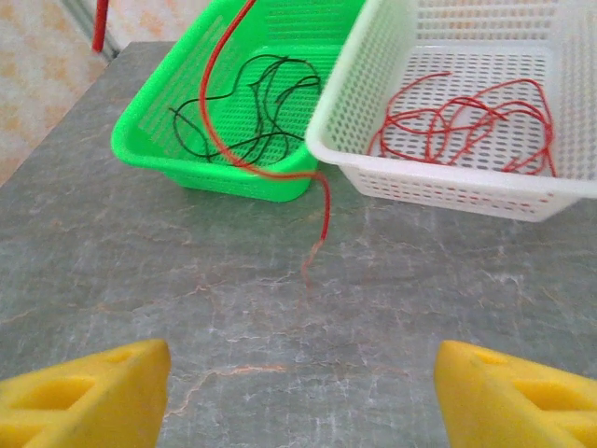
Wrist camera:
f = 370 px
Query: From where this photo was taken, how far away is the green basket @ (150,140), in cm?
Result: 47.0 centimeters
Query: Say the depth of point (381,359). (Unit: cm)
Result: 32.4 centimeters
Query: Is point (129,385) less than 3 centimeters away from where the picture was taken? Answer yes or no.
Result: No
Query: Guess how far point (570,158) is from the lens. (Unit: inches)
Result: 13.6 inches
